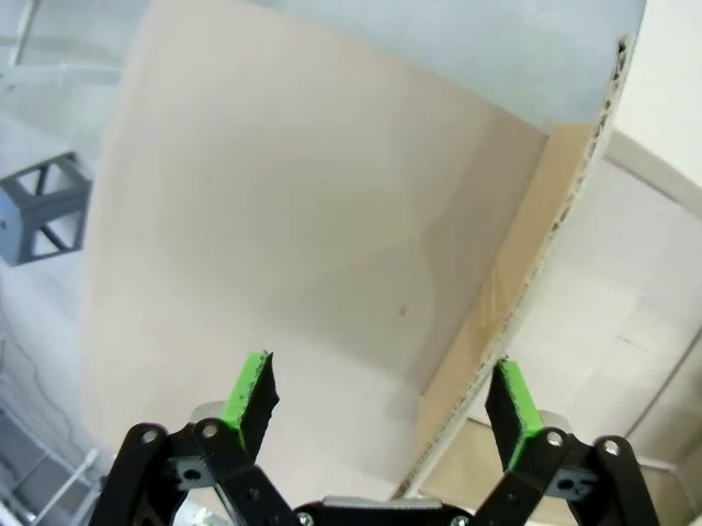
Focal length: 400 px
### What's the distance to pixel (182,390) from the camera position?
roughly 15.6 in

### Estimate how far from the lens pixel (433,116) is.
roughly 10.3 in

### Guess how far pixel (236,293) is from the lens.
roughly 13.4 in

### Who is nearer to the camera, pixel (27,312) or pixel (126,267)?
pixel (126,267)

